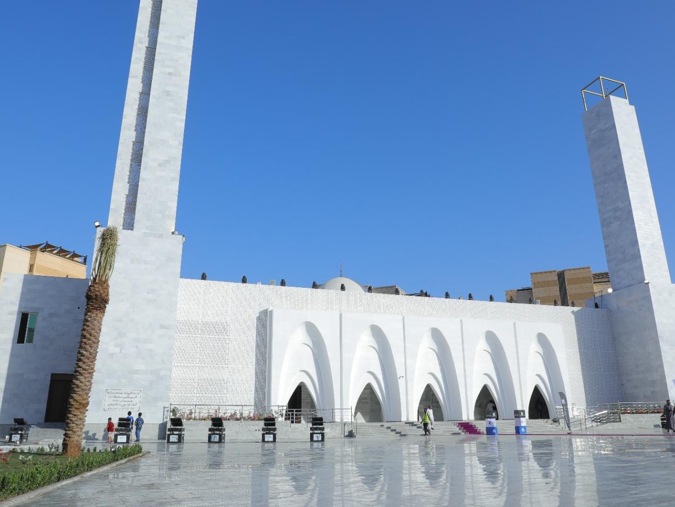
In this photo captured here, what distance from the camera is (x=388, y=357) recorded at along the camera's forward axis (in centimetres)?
2961

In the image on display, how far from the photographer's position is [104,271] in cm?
1616

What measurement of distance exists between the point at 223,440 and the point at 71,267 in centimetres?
3866

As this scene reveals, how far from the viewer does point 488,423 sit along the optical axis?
24117mm

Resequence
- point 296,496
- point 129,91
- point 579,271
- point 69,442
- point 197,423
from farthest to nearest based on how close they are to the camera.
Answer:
point 579,271 > point 129,91 > point 197,423 > point 69,442 > point 296,496

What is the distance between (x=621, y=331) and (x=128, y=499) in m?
34.7

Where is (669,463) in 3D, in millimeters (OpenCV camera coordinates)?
(5467, 3447, 9186)

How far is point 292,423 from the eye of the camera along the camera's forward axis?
75.4 ft

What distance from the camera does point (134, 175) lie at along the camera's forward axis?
86.1 feet

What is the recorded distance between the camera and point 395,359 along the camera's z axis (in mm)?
29539

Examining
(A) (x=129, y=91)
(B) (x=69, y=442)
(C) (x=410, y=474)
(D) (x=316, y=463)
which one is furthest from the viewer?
(A) (x=129, y=91)

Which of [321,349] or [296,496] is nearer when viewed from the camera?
[296,496]

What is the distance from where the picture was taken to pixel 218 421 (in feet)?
70.4

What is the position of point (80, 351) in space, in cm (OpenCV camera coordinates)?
(-674, 259, 1512)

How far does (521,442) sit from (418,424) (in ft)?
33.3

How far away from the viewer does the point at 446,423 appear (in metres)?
28.0

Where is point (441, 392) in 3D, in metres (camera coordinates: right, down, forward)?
(5.65, 7.54, 30.61)

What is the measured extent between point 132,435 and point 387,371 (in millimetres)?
13123

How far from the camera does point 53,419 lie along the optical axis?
80.2 ft

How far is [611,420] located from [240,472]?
1019 inches

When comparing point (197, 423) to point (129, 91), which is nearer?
point (197, 423)

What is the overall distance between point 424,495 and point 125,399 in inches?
741

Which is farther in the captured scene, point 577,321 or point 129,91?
point 577,321
